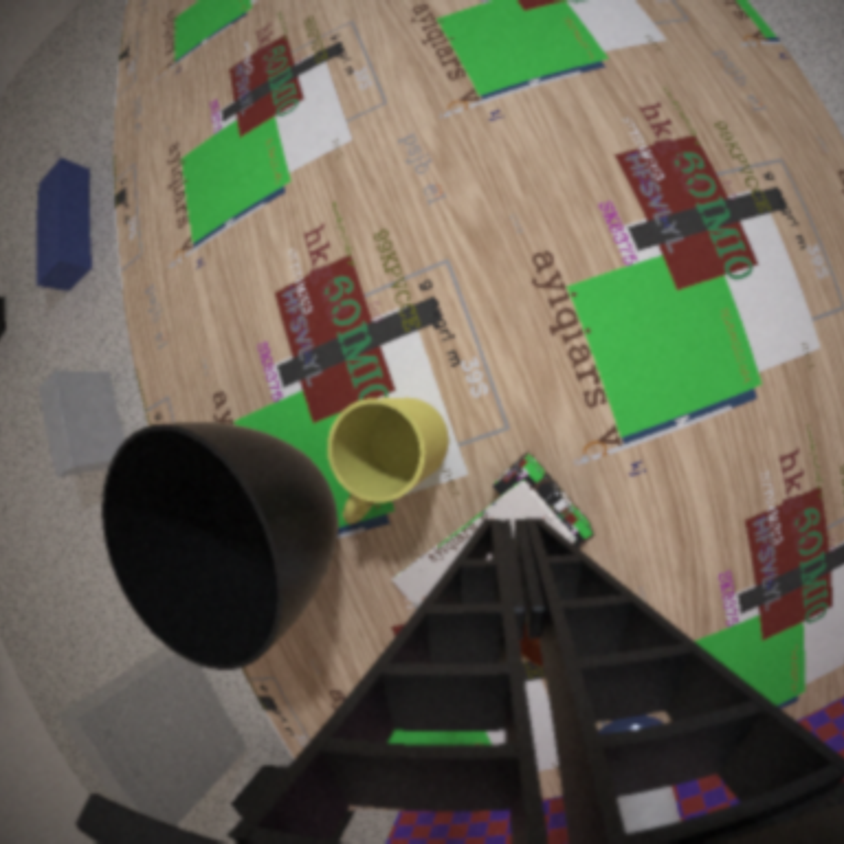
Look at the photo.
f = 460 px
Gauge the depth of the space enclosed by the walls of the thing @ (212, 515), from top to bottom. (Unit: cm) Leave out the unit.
13.6
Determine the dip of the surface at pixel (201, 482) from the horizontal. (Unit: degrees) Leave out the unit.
72
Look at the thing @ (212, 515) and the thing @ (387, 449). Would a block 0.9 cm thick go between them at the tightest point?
yes
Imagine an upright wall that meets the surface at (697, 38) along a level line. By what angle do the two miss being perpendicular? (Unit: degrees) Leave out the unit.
0
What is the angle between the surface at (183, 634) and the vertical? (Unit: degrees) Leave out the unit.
2
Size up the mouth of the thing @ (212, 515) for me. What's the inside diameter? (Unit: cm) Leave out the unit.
19.1
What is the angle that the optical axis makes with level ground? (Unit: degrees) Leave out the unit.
74
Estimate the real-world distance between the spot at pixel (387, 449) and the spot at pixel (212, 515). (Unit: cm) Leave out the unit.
21.6
